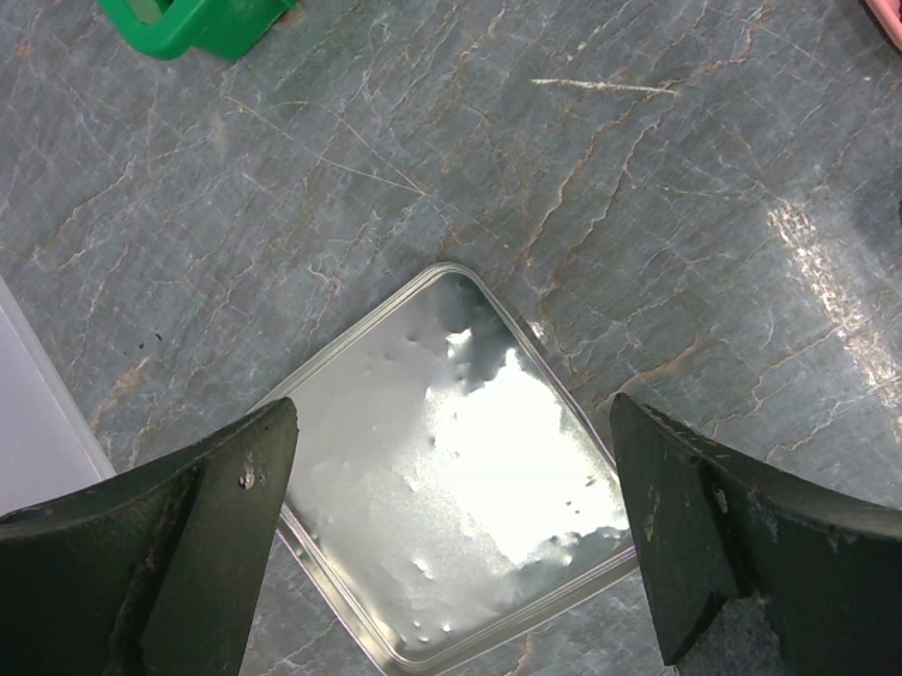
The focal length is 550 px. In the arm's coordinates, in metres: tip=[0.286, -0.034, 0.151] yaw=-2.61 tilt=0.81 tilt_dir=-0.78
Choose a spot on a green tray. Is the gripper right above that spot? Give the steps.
Green tray: pixel (161, 28)
Spot straight below the gripper: (528, 348)
Gap right in the image ~ -0.152 m
Gap up in the image ~ 0.146 m
Image right, in the arm's axes = (cos(yaw), sin(yaw)) = (cos(-2.61), sin(-2.61)) = (-0.862, -0.507)
Image up, in the arm's axes = (-sin(yaw), cos(yaw)) = (0.507, -0.862)
Move = gap right * image right + gap up * image up = -0.152 * (-0.862, -0.507) + 0.146 * (0.507, -0.862) = (0.205, -0.049) m
Target = tip + move = (0.286, -0.034) + (0.205, -0.049) = (0.491, -0.083) m
Length of the move = sqrt(0.205**2 + (-0.049)**2) = 0.211 m
Lined up (within 0.02 m)? 0.211 >= 0.02, so no
